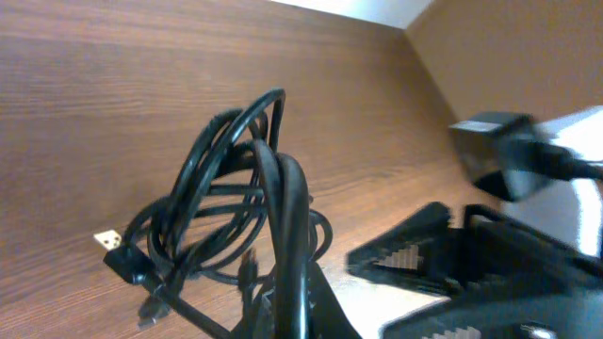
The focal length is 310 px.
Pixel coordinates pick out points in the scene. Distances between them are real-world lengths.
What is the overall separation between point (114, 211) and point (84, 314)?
9.6cm

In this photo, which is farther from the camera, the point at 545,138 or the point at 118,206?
the point at 118,206

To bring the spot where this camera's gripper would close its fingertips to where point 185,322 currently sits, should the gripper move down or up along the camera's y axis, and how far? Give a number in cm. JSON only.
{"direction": "down", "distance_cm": 11.6}

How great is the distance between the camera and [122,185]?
1.062 ft

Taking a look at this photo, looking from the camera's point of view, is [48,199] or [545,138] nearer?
[545,138]

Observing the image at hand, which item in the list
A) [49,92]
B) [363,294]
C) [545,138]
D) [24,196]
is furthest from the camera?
[363,294]

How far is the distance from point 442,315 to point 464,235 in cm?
9.0

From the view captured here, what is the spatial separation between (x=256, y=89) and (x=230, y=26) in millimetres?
132

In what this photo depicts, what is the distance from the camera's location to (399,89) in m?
0.754

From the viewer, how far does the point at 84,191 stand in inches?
11.90

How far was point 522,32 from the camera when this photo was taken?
0.724m

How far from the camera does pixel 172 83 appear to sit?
1.354ft

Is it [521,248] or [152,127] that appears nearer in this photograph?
[521,248]

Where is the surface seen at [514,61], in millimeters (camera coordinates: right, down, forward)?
(522, -266, 744)

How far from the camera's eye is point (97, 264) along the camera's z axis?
28.2cm

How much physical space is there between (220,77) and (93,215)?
259 millimetres

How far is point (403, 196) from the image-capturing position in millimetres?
572

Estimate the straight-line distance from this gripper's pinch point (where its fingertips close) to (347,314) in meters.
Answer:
0.348

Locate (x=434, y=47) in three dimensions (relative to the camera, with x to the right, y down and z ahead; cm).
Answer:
(38.5, -35.7, 88.5)

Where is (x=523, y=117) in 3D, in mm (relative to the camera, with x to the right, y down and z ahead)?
(109, -26, 149)

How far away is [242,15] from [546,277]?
578 mm

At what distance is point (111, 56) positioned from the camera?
0.382 meters

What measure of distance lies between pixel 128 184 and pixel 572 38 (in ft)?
2.932

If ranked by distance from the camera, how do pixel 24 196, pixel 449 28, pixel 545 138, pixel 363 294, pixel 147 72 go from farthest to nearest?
pixel 449 28 > pixel 363 294 > pixel 147 72 > pixel 24 196 > pixel 545 138

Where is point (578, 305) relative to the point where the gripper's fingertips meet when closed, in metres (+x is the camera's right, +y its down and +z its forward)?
(0.109, 0.019, 0.023)

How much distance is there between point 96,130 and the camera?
334mm

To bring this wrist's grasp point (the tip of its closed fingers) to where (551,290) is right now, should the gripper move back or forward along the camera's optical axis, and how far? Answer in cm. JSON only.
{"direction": "forward", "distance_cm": 2.7}
